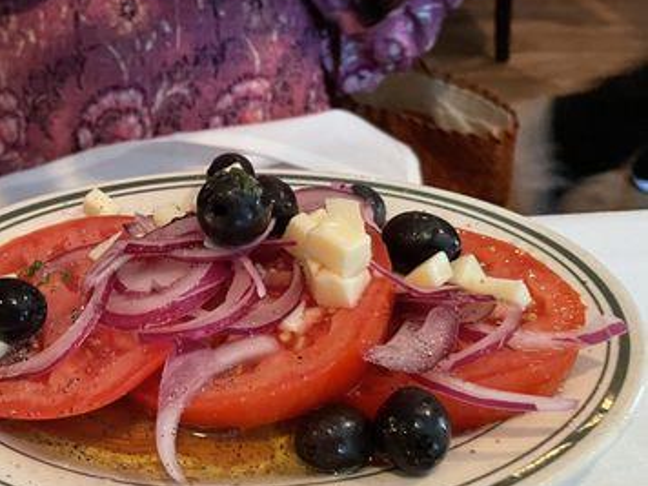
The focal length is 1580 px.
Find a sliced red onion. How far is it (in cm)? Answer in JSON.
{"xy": [492, 395], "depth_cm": 53.6}
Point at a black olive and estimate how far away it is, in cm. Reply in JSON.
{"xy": [414, 430], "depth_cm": 51.2}
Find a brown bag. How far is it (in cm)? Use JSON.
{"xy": [448, 130], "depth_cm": 105.1}
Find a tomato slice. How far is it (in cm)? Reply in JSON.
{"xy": [293, 368], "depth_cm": 54.0}
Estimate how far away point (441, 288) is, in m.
0.569
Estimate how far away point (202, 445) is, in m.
0.553
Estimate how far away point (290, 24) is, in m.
0.871
